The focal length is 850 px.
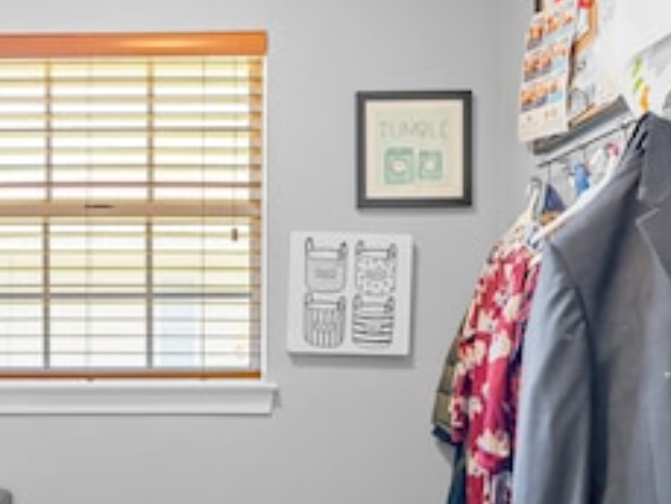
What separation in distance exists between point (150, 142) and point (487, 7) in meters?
0.96

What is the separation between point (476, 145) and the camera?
2340 mm

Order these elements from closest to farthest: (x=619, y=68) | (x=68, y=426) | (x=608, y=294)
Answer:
(x=608, y=294)
(x=619, y=68)
(x=68, y=426)

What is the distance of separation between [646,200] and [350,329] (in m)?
1.08

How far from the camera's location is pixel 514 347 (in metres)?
1.59

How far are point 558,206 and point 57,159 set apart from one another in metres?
1.27

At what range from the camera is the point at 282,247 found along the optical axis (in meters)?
2.27

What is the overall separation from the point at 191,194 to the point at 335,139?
409mm

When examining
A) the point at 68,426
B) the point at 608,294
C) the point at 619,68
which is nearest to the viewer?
the point at 608,294

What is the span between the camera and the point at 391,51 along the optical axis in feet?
7.67

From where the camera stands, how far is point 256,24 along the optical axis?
2.29 meters

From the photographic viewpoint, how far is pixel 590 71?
5.99 ft

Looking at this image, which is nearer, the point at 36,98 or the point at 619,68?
the point at 619,68

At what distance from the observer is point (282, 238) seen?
2.27m

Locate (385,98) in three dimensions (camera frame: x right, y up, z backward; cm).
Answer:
(11, 40, -231)

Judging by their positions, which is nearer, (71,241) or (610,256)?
(610,256)

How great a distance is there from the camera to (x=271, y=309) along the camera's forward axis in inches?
88.8

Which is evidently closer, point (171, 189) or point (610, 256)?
point (610, 256)

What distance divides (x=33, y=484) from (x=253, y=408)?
62cm

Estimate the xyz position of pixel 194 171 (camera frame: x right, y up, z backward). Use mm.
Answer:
(-390, 213, -2285)

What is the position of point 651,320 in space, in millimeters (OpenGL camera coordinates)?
(423, -100, -1237)

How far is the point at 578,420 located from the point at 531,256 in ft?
1.56

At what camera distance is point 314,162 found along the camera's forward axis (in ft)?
7.51
